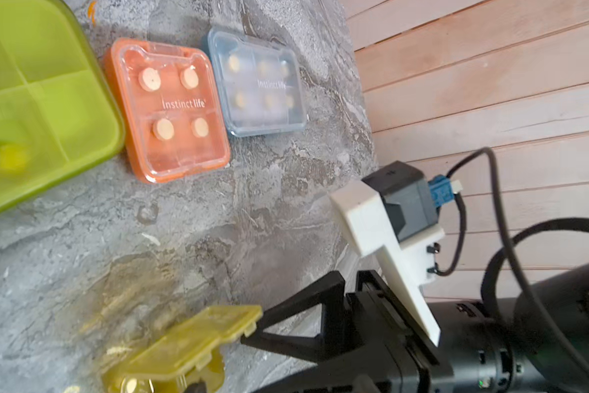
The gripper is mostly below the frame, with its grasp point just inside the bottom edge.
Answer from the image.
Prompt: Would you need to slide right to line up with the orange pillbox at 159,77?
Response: no

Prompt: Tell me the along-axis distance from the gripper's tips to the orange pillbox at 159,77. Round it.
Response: 5 in or so.

